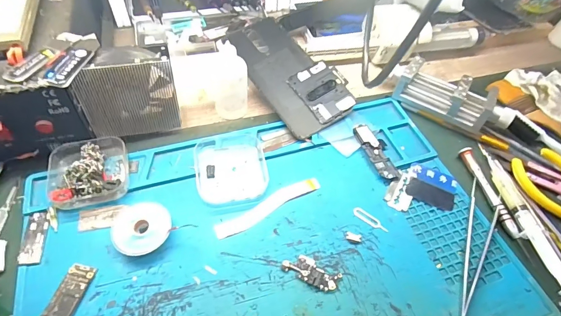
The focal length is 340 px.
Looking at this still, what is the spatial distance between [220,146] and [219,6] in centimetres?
23.4

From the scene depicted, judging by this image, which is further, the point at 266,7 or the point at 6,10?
the point at 266,7

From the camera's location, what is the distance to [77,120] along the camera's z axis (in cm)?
29.7

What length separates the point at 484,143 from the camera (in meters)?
0.363

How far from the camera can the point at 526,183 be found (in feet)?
1.080

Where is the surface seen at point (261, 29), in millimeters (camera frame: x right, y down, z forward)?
(-23, -153, 404)

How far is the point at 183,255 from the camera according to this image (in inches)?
10.74

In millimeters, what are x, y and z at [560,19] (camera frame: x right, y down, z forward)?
(393, -195, 486)

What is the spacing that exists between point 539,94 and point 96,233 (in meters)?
0.488

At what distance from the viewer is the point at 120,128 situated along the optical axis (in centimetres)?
32.7

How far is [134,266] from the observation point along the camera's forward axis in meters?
0.265

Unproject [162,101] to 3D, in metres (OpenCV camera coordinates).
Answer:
(-0.114, -0.054, 0.327)

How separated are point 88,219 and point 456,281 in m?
0.302

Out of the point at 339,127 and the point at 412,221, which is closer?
the point at 412,221

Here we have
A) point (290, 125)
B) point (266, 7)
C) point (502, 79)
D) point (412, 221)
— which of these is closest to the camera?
point (412, 221)

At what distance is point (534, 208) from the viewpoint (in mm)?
313

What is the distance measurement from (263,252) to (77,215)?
158mm

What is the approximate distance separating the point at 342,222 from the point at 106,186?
0.675 ft

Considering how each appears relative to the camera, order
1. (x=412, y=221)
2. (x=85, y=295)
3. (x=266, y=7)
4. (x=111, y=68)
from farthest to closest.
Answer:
(x=266, y=7) → (x=412, y=221) → (x=111, y=68) → (x=85, y=295)

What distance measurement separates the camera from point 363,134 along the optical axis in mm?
351

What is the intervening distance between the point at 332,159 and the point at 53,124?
0.250 meters

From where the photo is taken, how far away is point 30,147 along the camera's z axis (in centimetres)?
29.3
